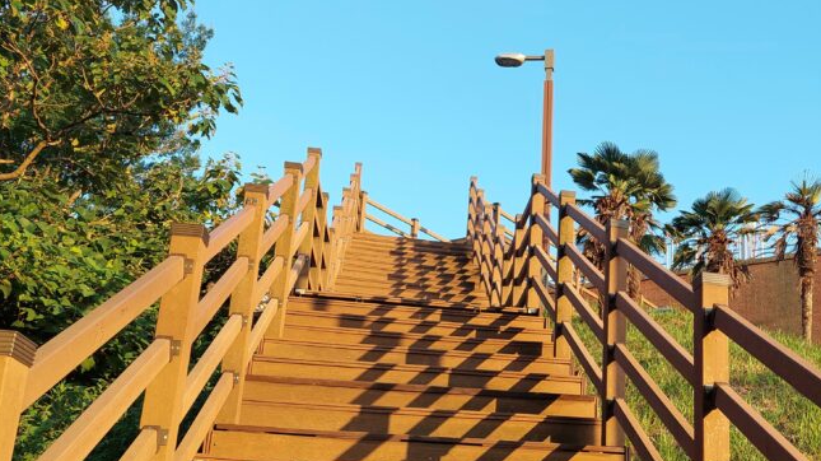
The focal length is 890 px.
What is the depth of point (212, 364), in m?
3.260
